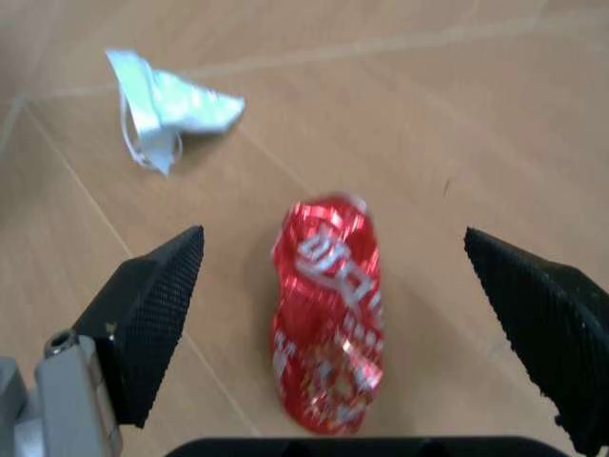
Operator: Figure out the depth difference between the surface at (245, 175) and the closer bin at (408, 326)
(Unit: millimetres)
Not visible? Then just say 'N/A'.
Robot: N/A
